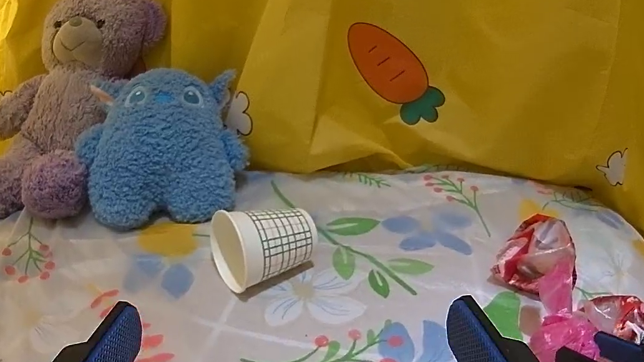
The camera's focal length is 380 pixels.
Going left to right through the image, is the white paper cup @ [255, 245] the first of the purple teddy bear and the white paper cup you would count?
[A] yes
[B] no
B
Which half of the frame is the better place to drop a tool that must not touch the purple teddy bear, right or left?
[A] right
[B] left
A
If someone wrongly assumed the white paper cup and the purple teddy bear were equally far from the camera, would they underestimate or overestimate how big the white paper cup is compared with the purple teddy bear?
[A] underestimate
[B] overestimate
B
A list sorted from nearest to farthest from the camera puts the white paper cup before the purple teddy bear. Is that order correct or wrong?
[A] correct
[B] wrong
A
